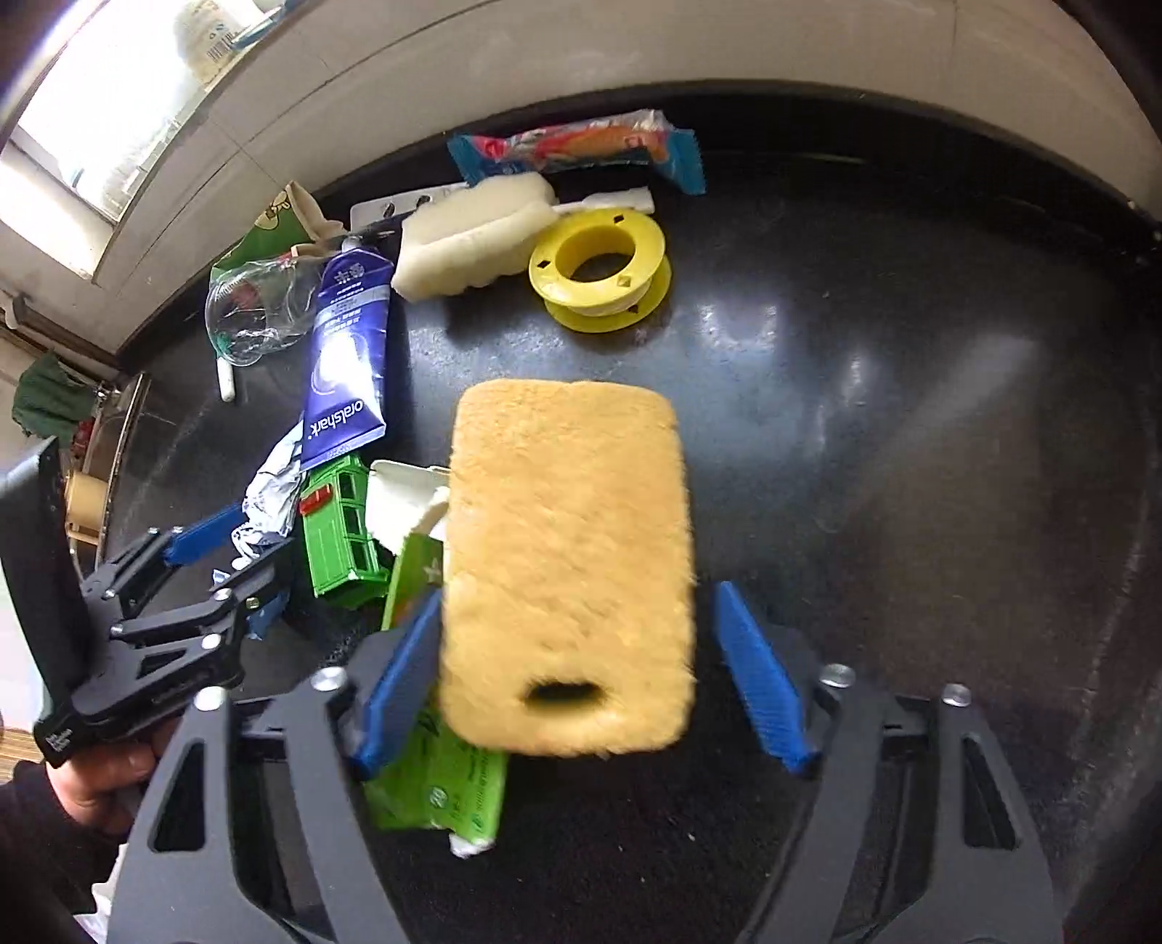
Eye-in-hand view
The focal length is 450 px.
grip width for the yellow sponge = 6 cm
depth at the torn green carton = 11 cm
